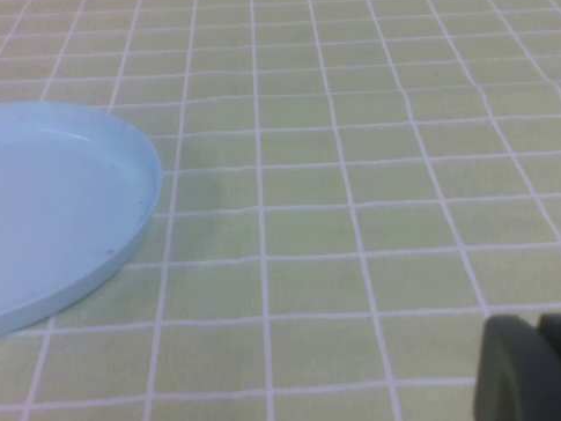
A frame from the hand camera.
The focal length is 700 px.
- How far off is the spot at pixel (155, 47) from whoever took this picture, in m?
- The depth is 0.575 m.
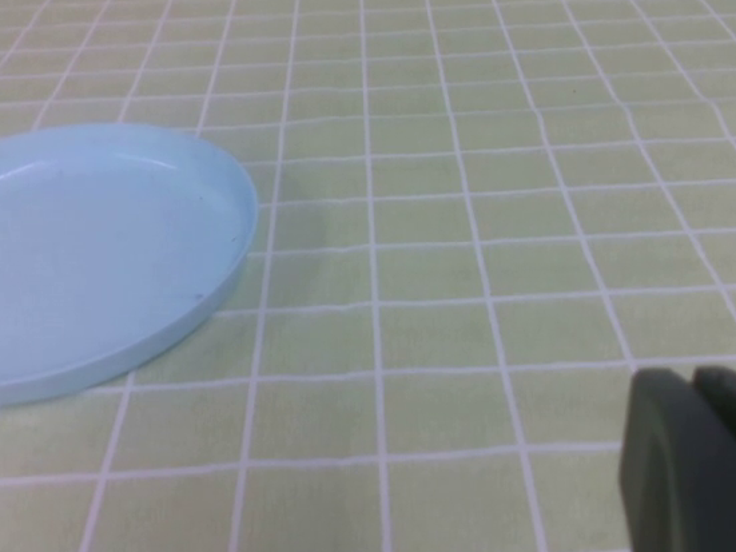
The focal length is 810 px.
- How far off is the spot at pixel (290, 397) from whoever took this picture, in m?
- The depth is 0.330 m.
